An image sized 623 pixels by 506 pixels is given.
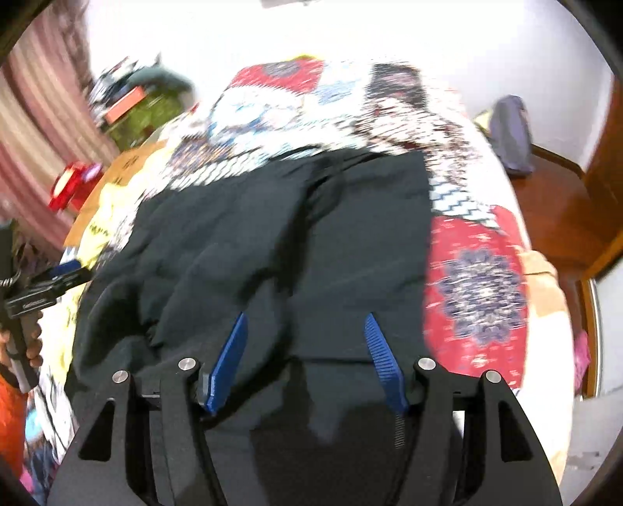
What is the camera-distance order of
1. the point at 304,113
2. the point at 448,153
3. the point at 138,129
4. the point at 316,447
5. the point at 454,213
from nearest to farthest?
the point at 316,447 < the point at 454,213 < the point at 448,153 < the point at 304,113 < the point at 138,129

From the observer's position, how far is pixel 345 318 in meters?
0.202

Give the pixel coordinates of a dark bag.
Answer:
(509,132)

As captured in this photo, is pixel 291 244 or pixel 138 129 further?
pixel 138 129

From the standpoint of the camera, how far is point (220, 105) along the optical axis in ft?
1.614

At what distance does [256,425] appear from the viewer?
0.154 meters

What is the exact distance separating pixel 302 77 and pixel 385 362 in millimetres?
699

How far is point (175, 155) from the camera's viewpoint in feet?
1.719

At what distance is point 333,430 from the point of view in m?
0.147

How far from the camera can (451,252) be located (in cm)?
24.6

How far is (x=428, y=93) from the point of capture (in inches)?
15.93

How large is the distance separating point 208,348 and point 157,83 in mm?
1766

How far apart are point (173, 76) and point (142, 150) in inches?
33.77

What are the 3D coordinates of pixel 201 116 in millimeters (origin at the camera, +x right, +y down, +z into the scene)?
(-258, -355, 488)

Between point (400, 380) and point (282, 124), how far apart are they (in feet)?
1.857

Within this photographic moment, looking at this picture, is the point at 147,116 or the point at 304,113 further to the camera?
the point at 147,116

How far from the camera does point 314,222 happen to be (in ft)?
0.846

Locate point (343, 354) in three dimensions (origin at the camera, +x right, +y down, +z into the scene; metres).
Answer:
(0.032, 0.080, 0.183)
